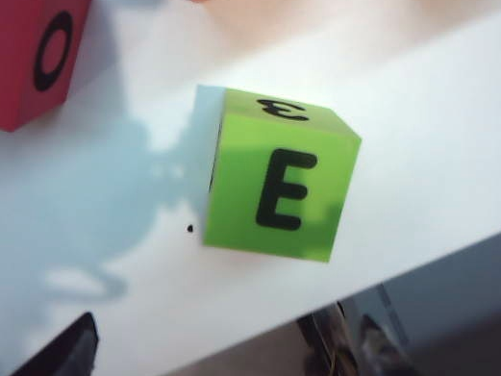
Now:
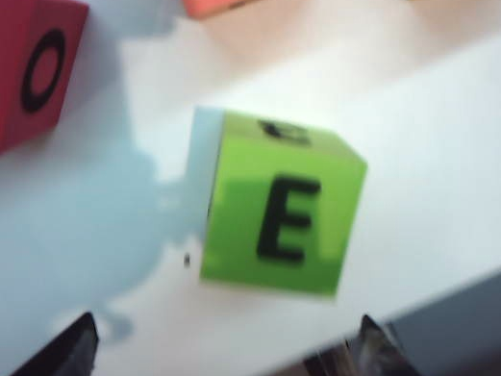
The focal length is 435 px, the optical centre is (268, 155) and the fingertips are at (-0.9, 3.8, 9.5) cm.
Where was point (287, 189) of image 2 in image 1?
[285, 162]
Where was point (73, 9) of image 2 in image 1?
out of view
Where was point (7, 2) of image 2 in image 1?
out of view
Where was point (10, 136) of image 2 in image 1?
[23, 113]
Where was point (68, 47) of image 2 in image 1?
[75, 28]
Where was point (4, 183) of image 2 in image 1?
[16, 157]
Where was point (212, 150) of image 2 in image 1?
[214, 127]
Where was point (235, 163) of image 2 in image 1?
[235, 140]
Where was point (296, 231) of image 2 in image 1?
[293, 200]
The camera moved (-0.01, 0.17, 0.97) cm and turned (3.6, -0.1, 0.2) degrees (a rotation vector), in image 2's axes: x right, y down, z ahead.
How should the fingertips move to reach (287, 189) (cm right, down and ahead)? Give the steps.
Same point in image 1: (285, 162)
Lens distortion: small
Corrected for the turn = (285, 162) rotated by (-3.6, 0.1, -0.2) degrees = (286, 189)
Parallax in x = 286 - 287 = -1 px, too small to triangulate
Depth ≈ 14.4 cm
Right of the camera = (x - centre x) × depth / focal length = (287 - 268) × 14.4 / 435 = 0.6 cm
Down from the camera = (y - centre y) × depth / focal length = (189 - 155) × 14.4 / 435 = 1.1 cm
From the fingertips = (right, down, depth) - fingertips = (0.6, 1.1, 14.4) - (-0.9, 3.8, 9.5) = (1.5, -2.7, 4.9) cm
Between the fingers? no
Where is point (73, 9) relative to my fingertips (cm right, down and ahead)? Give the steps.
Same point in image 1: out of view, so can't triangulate
Depth ≈ 15.7 cm
Right of the camera = (x - centre x) × depth / focal length = (73 - 268) × 15.7 / 435 = -7.0 cm
Down from the camera = (y - centre y) × depth / focal length = (9 - 155) × 15.7 / 435 = -5.3 cm
From the fingertips = (right, down, depth) - fingertips = (-7.0, -5.3, 15.7) - (-0.9, 3.8, 9.5) = (-6.1, -9.1, 6.2) cm
Between the fingers? no
